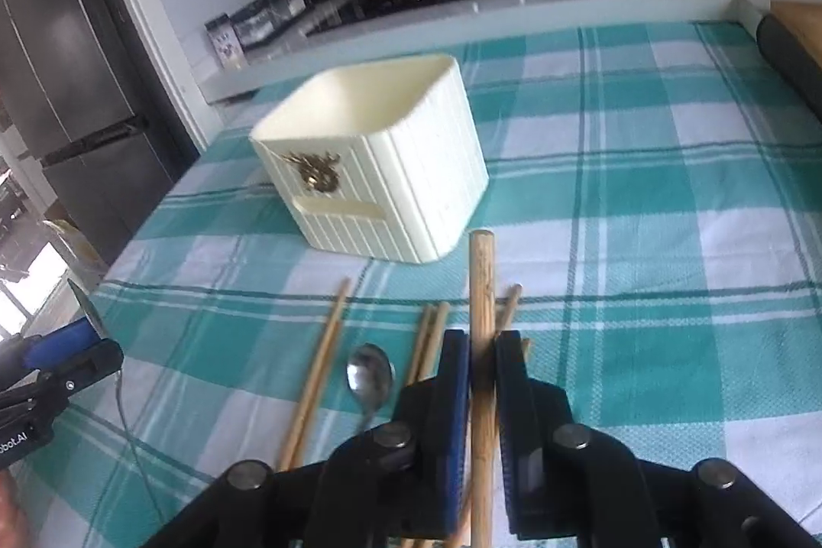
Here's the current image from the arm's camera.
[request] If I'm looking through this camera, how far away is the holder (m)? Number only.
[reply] 0.314
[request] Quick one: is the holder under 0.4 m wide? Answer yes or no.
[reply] Yes
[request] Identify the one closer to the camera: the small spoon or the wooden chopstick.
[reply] wooden chopstick
